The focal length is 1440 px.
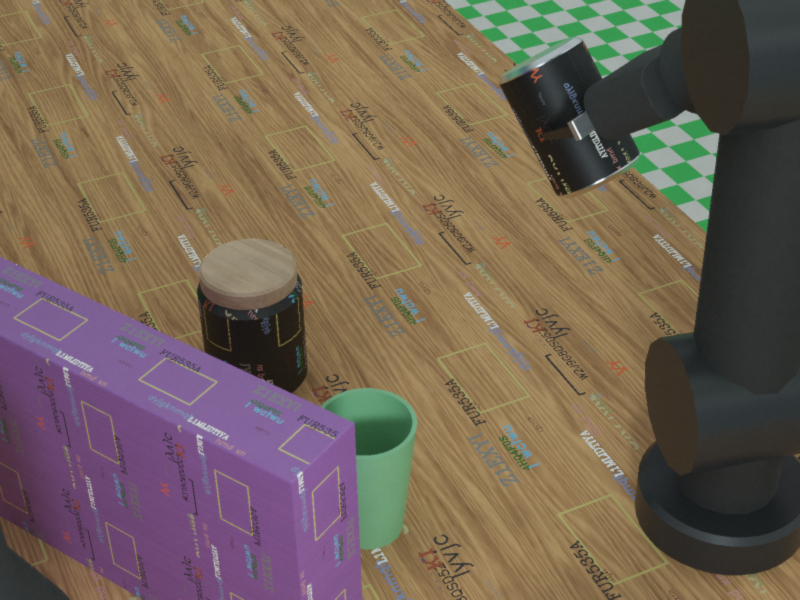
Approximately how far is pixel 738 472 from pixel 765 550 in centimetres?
5.6

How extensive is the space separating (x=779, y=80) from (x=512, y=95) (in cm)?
42.3

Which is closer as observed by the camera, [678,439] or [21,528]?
[678,439]

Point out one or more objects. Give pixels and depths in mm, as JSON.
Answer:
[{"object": "can", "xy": [557, 102], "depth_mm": 1104}]

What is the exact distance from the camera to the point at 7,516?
96.5cm

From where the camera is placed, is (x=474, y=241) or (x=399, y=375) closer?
(x=399, y=375)

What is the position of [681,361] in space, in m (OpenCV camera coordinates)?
(0.169, 0.037, 0.860)

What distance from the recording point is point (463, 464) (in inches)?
39.61

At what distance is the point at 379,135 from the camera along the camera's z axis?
4.443 feet

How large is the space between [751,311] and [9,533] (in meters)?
0.505

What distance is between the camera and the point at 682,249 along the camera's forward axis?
120.4 centimetres

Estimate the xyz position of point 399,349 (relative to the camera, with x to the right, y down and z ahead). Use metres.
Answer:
(0.000, 0.038, 1.106)

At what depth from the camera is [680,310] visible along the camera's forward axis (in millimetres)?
1139

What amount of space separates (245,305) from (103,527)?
0.623 ft

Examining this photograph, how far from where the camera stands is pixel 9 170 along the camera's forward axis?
1315 mm

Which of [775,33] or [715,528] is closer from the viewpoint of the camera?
[775,33]

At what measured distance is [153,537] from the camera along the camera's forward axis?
860mm

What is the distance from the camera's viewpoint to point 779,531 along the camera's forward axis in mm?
907
